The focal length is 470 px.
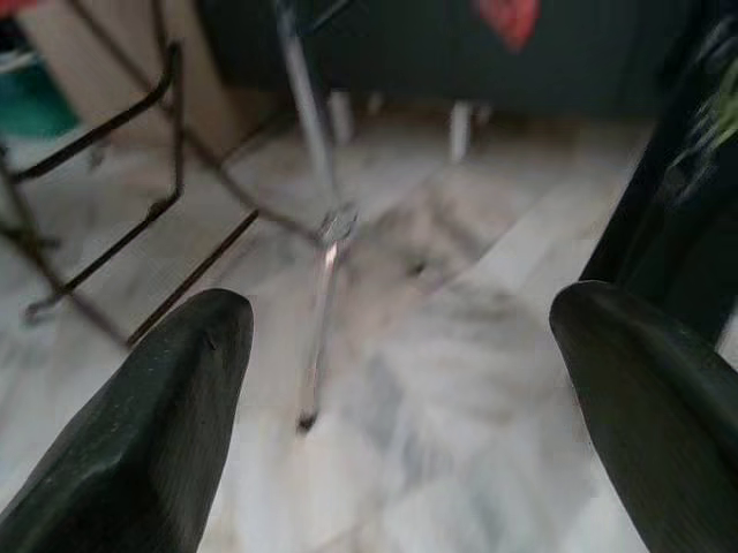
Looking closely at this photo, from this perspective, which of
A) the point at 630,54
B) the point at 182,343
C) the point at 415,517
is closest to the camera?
the point at 182,343

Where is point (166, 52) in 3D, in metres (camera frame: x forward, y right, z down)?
(0.832, -0.368, -0.400)

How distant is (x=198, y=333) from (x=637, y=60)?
1102 millimetres

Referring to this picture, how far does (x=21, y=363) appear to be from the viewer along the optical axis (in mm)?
1011

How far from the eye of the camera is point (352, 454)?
800mm

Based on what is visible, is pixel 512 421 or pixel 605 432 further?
pixel 512 421

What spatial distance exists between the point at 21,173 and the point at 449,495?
820mm

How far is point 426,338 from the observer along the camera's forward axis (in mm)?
940

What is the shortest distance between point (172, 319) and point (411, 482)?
2.481 feet

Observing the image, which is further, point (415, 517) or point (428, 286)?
point (428, 286)

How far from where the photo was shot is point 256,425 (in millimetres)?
855

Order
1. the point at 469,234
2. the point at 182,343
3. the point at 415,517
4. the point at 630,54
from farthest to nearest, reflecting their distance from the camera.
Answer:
the point at 469,234 → the point at 630,54 → the point at 415,517 → the point at 182,343

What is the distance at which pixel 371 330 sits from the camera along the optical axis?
3.179 ft

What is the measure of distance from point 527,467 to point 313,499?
1.145ft

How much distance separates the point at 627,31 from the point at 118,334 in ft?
3.64

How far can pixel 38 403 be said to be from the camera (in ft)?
3.05

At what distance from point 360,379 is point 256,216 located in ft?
1.51

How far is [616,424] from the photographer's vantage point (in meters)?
0.08

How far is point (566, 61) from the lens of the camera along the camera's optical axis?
977 mm

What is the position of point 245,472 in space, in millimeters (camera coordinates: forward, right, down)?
(799, -219, 333)

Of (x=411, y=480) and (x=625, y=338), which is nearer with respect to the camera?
(x=625, y=338)

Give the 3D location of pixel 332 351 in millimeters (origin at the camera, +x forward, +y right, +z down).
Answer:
(944, -82, 150)

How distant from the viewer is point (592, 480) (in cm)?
73.3
